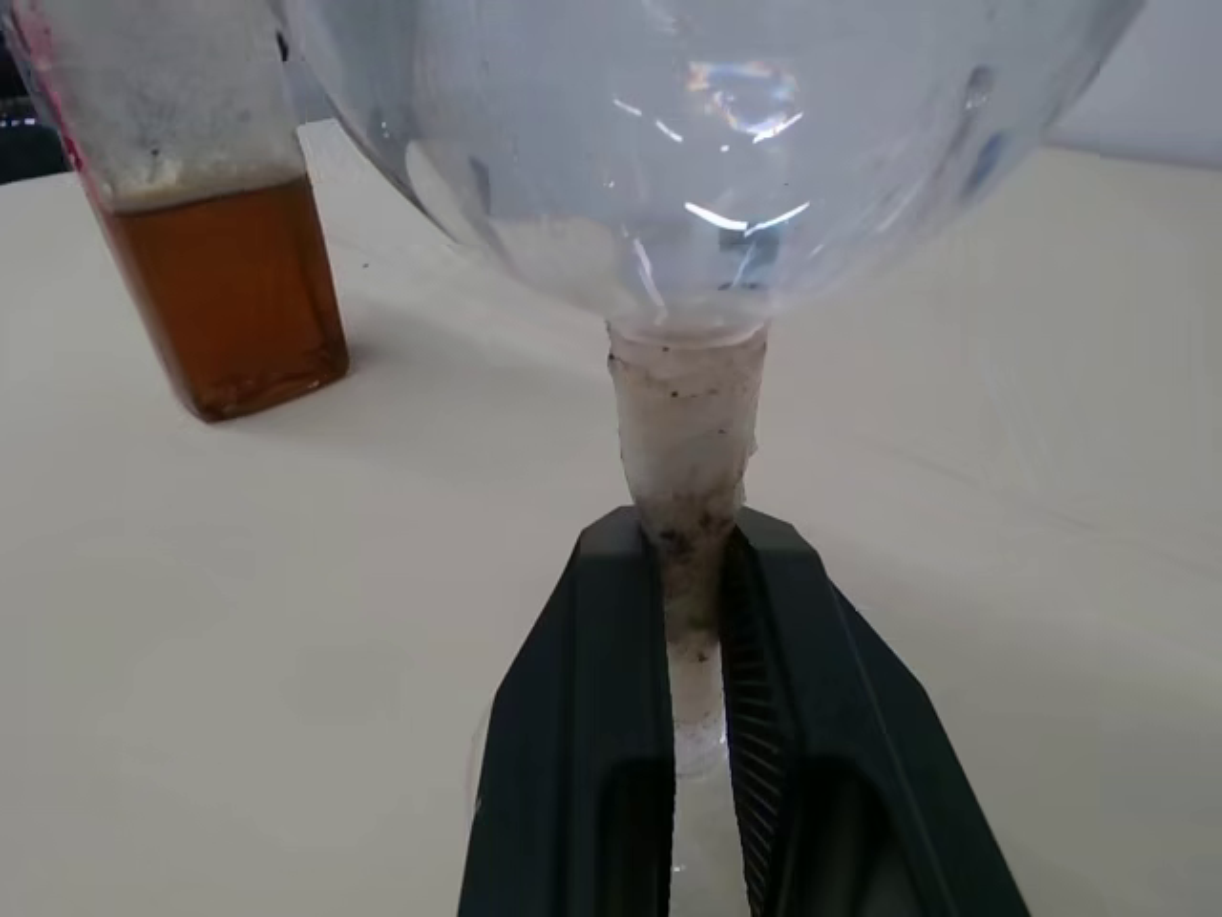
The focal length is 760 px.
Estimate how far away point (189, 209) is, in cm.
21.1
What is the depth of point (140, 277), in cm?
21.4
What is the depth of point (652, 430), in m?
0.077
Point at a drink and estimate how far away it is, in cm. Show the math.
Pixel: (231, 287)
Endpoints: (206, 202), (256, 410)
Span in the image = √((256 − 206)² + (410 − 202)²) = 214 px
Real span ≈ 6.6 cm
Depth = focal length × real span / span in the image = 760 × 6.6 / 214 = 23.4 cm
